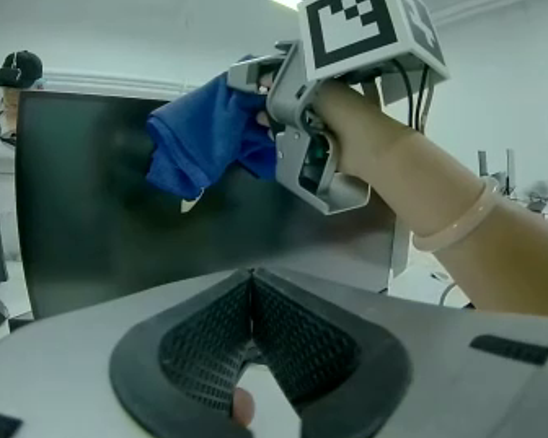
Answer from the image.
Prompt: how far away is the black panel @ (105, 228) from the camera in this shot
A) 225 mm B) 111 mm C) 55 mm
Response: A) 225 mm

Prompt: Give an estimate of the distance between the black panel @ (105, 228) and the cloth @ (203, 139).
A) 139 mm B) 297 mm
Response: A) 139 mm

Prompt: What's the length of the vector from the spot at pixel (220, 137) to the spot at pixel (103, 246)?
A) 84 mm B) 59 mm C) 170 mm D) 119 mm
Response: C) 170 mm

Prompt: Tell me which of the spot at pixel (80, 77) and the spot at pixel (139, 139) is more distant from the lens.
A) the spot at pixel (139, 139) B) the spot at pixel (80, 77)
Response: B) the spot at pixel (80, 77)

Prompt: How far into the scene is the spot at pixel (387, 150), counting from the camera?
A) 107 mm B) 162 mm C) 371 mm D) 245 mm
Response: B) 162 mm

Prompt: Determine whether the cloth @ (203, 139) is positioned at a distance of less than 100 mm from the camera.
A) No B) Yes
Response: A) No

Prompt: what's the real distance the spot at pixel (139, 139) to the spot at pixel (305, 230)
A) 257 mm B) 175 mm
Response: A) 257 mm

